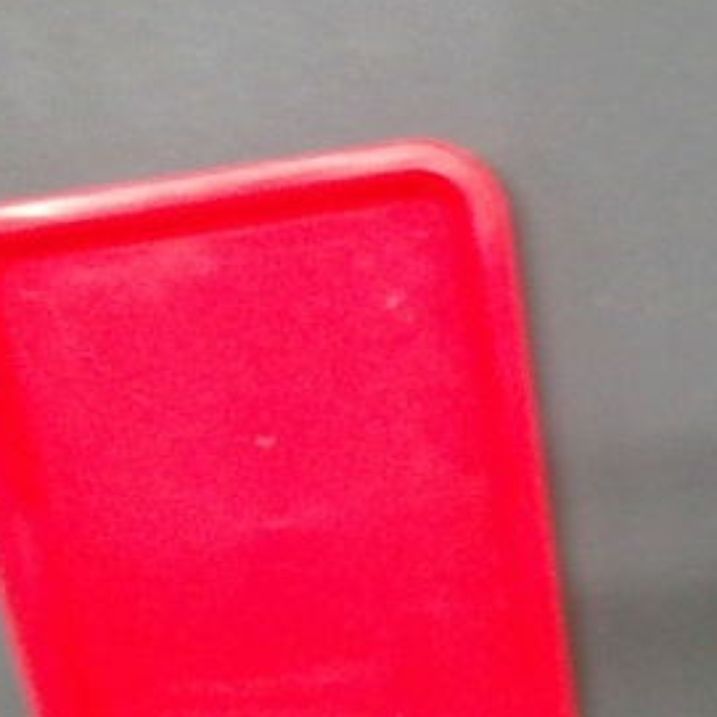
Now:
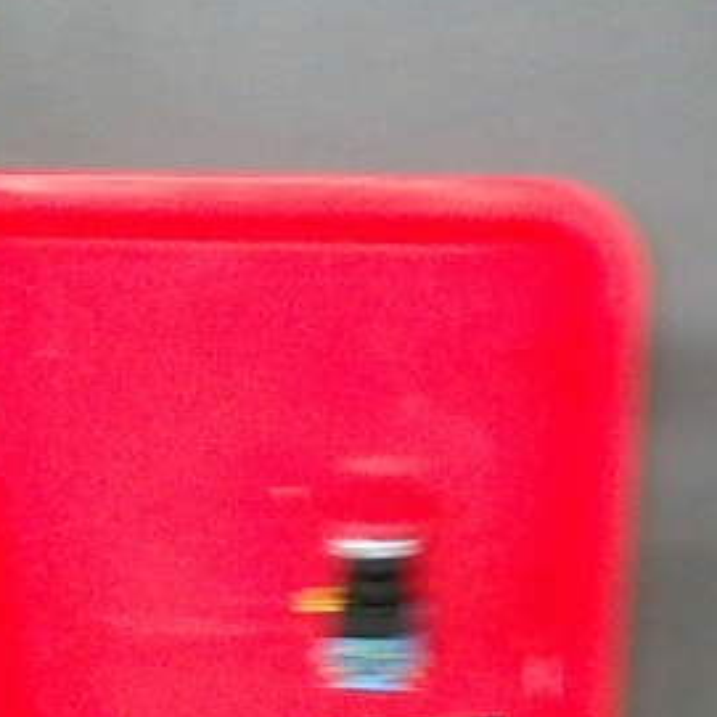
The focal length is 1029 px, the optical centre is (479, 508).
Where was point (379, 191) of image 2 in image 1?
[296, 173]
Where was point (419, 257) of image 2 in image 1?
[338, 223]
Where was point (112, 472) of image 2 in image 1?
[128, 435]
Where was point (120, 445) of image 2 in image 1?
[131, 412]
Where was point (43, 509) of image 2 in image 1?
[78, 475]
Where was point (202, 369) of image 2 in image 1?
[186, 339]
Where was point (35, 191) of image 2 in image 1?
[40, 216]
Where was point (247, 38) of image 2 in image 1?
[182, 78]
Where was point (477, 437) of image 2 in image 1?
[409, 360]
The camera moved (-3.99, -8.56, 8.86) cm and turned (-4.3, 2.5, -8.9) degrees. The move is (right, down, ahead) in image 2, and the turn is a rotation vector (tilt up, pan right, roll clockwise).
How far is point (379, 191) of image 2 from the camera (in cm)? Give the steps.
Same point in image 1: (296, 173)
Lens distortion: small
Corrected for the turn = (296, 173) rotated by (4.3, -2.5, 8.9) degrees = (306, 53)
Parallax in y = 53 − 191 = -138 px
Pixels from centre = 53 − 508 = -455 px
Depth = (focal length × move down − pixels from centre × move ahead) ÷ parallax = (1029 × (-8.56) − (-455) × 8.86) ÷ (-138) = (-8808.24 − (-4031.3)) ÷ (-138) = -4776.94 ÷ (-138) = 34.6 cm
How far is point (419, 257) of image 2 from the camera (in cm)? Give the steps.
Same point in image 1: (338, 223)
Lens distortion: small
Corrected for the turn = (338, 223) rotated by (4.3, -2.5, 8.9) degrees = (341, 113)
Parallax in y = 113 − 257 = -144 px
Pixels from centre = 113 − 508 = -395 px
Depth = (focal length × move down − pixels from centre × move ahead) ÷ parallax = (1029 × (-8.56) − (-395) × 8.86) ÷ (-144) = (-8808.24 − (-3499.7)) ÷ (-144) = -5308.54 ÷ (-144) = 36.9 cm
